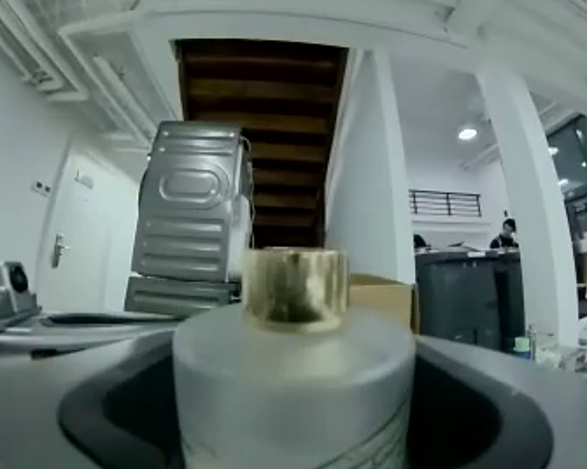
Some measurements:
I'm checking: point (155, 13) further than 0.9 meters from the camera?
Yes
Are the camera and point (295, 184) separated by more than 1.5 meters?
Yes
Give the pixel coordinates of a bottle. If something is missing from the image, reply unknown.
(291, 438)
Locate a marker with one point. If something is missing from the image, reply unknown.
unknown
